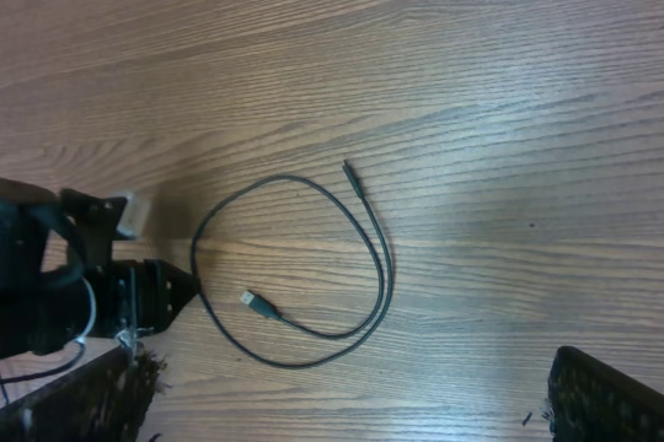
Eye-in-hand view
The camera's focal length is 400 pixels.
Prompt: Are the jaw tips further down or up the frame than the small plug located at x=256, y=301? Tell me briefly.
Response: The jaw tips are further down in the frame.

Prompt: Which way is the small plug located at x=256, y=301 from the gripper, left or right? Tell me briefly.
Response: The small plug located at x=256, y=301? left.

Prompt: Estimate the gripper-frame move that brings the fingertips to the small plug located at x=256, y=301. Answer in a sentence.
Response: It's 11.2 cm left, 18.9 cm down and 28.2 cm forward in the gripper's frame.

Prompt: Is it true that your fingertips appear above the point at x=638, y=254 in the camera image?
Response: No.

